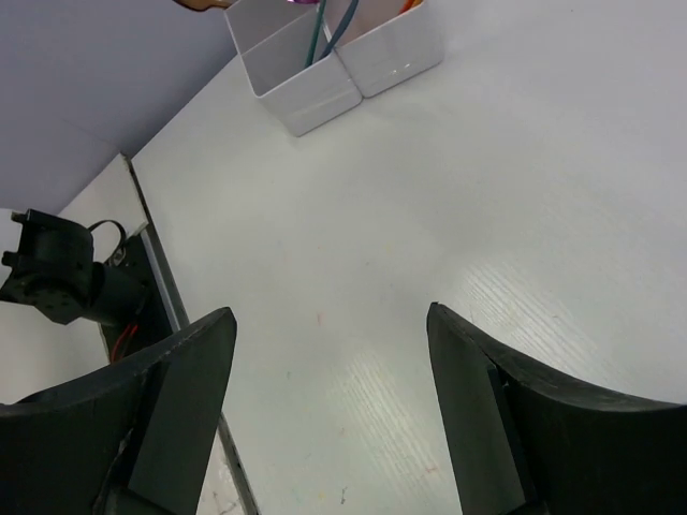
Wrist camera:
[request] Please give distance of the surface at column 495, row 39 from the surface at column 461, row 132. In cm, please. Tell me briefly.
[reply] I get 10.9 cm.
[request] Estimate the distance between the camera and the surface at column 461, row 132. In cm, please. Tell me briefly.
[reply] About 38.4 cm from the camera.
[request] Is the surface at column 274, row 92 located more distant from the camera compared to the surface at column 196, row 491? (yes/no)
[reply] Yes
